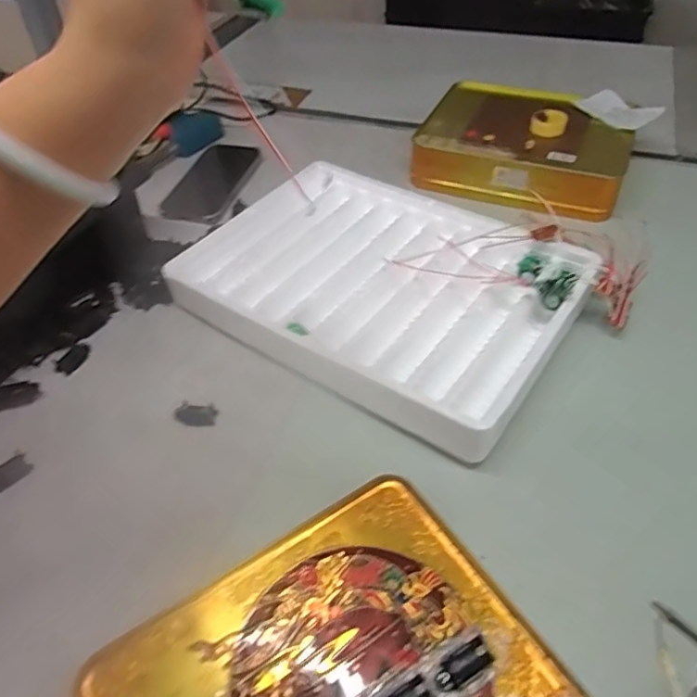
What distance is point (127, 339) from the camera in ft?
1.733

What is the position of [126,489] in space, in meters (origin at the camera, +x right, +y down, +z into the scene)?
(-0.167, 0.106, 0.413)

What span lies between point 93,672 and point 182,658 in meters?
0.051

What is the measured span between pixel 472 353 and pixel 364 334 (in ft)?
0.301

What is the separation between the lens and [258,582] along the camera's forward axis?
0.350m

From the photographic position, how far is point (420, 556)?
357 millimetres

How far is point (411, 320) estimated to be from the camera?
18.93 inches

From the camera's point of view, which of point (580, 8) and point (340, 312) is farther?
point (580, 8)

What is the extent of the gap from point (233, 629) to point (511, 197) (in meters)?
0.516

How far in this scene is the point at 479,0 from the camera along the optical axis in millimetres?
1943

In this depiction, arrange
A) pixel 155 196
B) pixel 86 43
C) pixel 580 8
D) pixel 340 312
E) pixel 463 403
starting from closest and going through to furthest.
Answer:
1. pixel 86 43
2. pixel 463 403
3. pixel 340 312
4. pixel 155 196
5. pixel 580 8

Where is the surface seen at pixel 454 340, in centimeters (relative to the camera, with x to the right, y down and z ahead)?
(9.0, -0.7, 46.4)

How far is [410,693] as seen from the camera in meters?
0.293

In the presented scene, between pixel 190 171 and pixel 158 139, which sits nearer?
pixel 190 171

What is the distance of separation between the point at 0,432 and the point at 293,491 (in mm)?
258

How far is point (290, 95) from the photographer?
89.0cm

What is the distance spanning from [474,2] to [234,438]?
2.066 metres

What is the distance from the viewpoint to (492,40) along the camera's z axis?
99.4 cm

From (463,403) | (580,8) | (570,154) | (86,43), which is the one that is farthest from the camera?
(580,8)

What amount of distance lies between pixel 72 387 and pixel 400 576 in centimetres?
33.0

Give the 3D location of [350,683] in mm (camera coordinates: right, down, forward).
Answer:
(1, 188, 308)

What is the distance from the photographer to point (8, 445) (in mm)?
450

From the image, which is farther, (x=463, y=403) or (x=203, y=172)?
(x=203, y=172)
